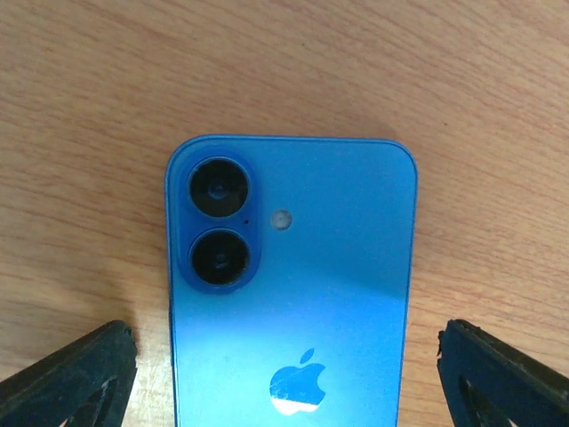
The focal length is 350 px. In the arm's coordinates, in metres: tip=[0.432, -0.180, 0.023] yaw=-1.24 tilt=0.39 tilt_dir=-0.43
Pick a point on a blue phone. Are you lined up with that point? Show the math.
Blue phone: pixel (294, 293)
Where the gripper would land: (281, 333)
Offset right in the image ≈ 0.004 m
Offset up in the image ≈ 0.012 m
Image right, in the arm's axes = (cos(yaw), sin(yaw)) = (cos(-1.24), sin(-1.24)) = (0.325, -0.946)
Image up, in the arm's axes = (-sin(yaw), cos(yaw)) = (0.946, 0.325)
Move = offset right · image right + offset up · image up = 0.004 · (0.325, -0.946) + 0.012 · (0.946, 0.325) = (0.013, 0.000) m
Target = tip + move = (0.432, -0.180) + (0.013, 0.000) = (0.445, -0.180) m
Length of the move = √(0.013² + 0.000²) = 0.013 m
Lined up (within 0.02 m)? 0.013 < 0.02, so yes
